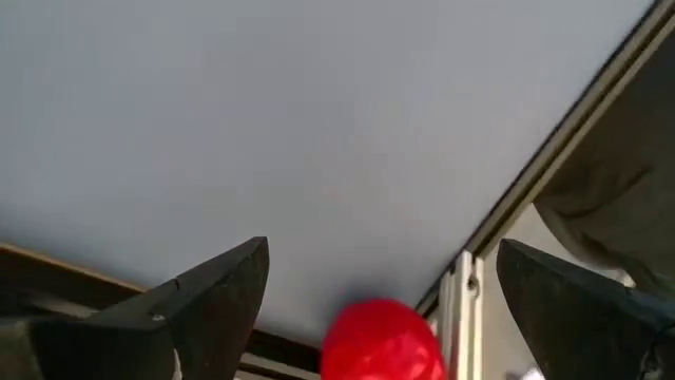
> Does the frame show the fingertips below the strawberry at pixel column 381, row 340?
No.
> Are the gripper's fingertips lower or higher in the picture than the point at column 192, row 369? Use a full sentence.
In the picture, the gripper's fingertips appear higher than the point at column 192, row 369.
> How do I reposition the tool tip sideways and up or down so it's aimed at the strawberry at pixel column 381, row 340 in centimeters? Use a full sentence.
Aligning the claw with the strawberry at pixel column 381, row 340 in the end effector's frame takes 1.1 cm right and 7.8 cm down.
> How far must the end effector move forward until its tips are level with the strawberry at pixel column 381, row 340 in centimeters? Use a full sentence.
The forward offset of the strawberry at pixel column 381, row 340 from the gripper's fingertips along the tool axis is 4.6 cm.
